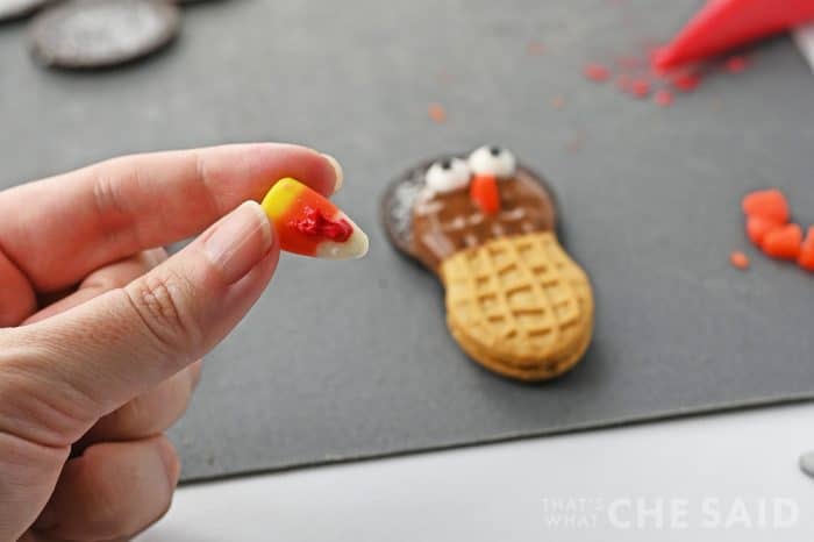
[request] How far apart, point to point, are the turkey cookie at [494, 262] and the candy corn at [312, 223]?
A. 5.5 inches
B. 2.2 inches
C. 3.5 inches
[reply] C
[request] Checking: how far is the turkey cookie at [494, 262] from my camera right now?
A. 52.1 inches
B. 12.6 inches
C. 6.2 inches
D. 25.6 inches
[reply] B
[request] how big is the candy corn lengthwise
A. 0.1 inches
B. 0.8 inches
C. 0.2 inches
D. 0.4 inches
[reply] B
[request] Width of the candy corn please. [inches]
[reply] 0.5 inches.
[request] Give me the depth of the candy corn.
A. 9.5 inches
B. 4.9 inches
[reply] A
